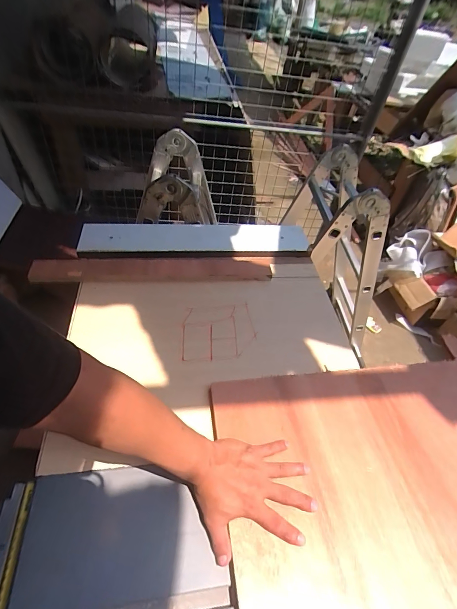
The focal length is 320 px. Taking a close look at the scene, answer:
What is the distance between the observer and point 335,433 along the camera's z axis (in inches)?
20.99

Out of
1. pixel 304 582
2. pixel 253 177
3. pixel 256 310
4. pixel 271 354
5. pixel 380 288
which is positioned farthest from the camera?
pixel 380 288

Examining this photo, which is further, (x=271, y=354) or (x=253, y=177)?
(x=253, y=177)

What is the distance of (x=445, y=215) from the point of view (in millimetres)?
2067

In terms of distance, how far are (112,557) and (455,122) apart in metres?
2.566

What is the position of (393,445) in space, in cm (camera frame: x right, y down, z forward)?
(27.1, 23.2, 53.1)

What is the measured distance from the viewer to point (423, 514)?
467 mm

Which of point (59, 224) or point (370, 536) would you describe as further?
point (59, 224)

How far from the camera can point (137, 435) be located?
0.361m

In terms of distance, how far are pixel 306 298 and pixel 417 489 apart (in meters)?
0.419

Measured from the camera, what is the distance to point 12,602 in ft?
1.264

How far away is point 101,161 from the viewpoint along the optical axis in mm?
1815

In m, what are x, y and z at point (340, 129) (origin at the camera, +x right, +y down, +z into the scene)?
(0.559, -0.879, 1.616)

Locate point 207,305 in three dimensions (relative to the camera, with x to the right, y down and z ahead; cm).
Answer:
(-4.6, 0.2, 72.5)

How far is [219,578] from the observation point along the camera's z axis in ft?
1.362

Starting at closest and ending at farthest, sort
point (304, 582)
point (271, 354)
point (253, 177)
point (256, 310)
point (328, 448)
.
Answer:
point (304, 582) < point (328, 448) < point (271, 354) < point (256, 310) < point (253, 177)

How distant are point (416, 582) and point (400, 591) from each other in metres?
0.026

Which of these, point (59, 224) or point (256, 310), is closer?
point (256, 310)

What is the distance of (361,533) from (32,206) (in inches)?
91.03

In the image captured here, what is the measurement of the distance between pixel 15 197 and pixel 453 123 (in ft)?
8.384

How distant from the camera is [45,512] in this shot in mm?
445

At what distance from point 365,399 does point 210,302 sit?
369mm

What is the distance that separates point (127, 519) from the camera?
0.446 metres
